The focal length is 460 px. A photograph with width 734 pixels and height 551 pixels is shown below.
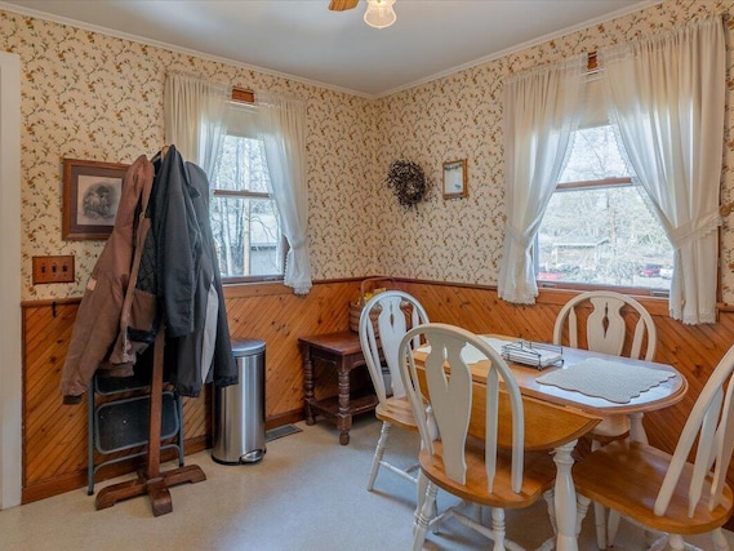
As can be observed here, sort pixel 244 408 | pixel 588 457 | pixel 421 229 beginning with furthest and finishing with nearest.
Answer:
pixel 421 229
pixel 244 408
pixel 588 457

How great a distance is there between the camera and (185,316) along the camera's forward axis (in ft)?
7.16

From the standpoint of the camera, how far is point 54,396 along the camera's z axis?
2.49 metres

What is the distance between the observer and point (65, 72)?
2480 mm

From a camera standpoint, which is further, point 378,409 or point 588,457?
point 378,409

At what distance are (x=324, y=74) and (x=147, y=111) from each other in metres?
1.24

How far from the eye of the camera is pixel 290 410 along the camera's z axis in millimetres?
3414

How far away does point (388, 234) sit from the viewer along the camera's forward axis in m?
3.85

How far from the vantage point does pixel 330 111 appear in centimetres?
359

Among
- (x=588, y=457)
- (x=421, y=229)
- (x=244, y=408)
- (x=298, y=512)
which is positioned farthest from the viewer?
(x=421, y=229)

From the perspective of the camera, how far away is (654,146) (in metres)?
2.26

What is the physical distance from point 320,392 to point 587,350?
6.33 ft

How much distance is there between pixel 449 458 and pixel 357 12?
219 cm

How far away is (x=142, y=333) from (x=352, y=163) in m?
2.18

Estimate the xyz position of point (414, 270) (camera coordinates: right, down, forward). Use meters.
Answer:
(0.38, -0.04, 3.66)

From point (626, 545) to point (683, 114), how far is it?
78.6 inches

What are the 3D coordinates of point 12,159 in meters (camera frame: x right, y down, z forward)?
(-1.77, -0.58, 2.32)

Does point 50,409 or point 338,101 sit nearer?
point 50,409

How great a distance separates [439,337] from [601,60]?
75.7 inches

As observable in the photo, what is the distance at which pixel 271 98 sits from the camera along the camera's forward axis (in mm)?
3208

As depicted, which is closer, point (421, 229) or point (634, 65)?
point (634, 65)

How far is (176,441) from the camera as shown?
287 cm

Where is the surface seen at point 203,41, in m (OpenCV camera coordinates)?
(-0.98, -1.39, 2.76)
